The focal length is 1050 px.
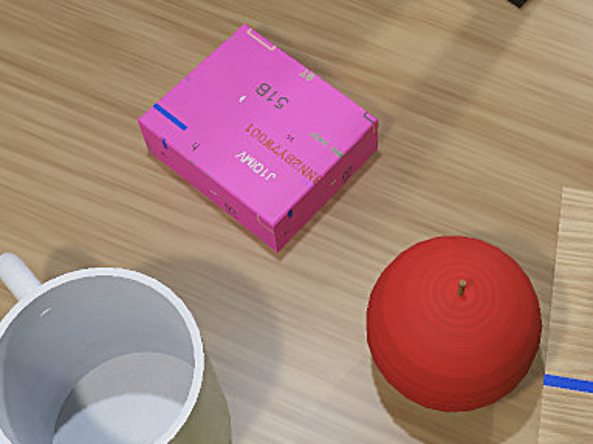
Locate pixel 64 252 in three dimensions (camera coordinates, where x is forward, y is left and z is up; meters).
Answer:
(0.489, 0.104, -0.014)

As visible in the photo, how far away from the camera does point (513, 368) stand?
1.321 ft

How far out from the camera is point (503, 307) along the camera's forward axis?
39.9cm

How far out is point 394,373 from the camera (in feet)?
1.351

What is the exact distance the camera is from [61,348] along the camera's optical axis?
1.394ft

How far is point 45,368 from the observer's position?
1.389 ft

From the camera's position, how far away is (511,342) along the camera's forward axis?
39.9cm

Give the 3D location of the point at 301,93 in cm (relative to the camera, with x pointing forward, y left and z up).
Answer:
(48.5, -0.2, 5.9)

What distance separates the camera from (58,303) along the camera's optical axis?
1.301 ft

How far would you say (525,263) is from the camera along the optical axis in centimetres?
47.4

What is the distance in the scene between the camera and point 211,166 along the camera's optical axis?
47.1 centimetres

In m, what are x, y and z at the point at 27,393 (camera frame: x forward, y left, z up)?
(0.413, 0.101, -0.065)
